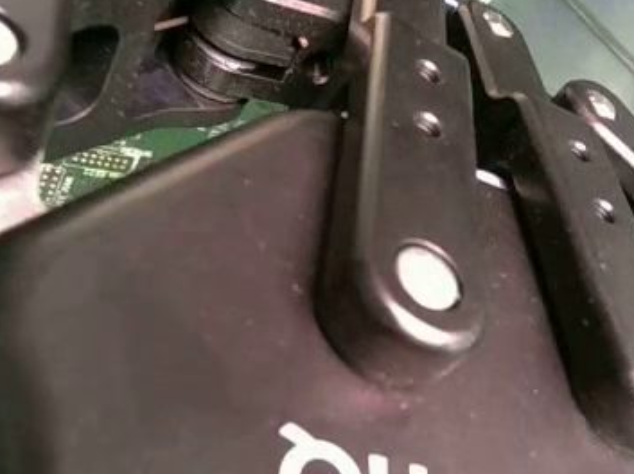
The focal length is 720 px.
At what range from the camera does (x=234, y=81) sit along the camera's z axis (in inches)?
4.94

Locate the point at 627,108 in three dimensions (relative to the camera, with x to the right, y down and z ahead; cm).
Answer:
(5.9, -2.4, 13.1)

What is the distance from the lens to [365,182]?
0.256ft

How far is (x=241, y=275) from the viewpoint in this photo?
0.07m

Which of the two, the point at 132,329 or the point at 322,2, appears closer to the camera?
the point at 132,329

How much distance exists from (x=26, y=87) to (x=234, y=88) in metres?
0.06

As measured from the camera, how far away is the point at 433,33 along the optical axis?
0.387ft

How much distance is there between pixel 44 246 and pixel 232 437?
0.02m

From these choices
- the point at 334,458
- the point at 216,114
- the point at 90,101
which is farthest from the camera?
the point at 216,114

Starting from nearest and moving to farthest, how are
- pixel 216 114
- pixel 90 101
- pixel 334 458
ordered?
pixel 334 458, pixel 90 101, pixel 216 114

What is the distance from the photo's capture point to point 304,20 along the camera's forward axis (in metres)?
0.12

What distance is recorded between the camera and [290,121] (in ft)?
0.31

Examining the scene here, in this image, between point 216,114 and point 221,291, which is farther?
point 216,114

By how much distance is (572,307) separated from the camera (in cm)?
8.3

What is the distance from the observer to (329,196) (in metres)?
0.09

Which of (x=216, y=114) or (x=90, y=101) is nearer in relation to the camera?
(x=90, y=101)

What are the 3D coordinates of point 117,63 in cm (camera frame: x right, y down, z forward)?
(-2.9, -2.5, 10.7)

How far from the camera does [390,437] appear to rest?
0.217 feet

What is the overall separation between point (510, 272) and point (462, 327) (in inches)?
0.97

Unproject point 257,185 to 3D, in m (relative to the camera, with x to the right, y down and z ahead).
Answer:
(-0.007, -0.006, 0.083)

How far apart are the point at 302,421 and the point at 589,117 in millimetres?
83

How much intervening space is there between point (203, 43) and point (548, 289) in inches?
2.76
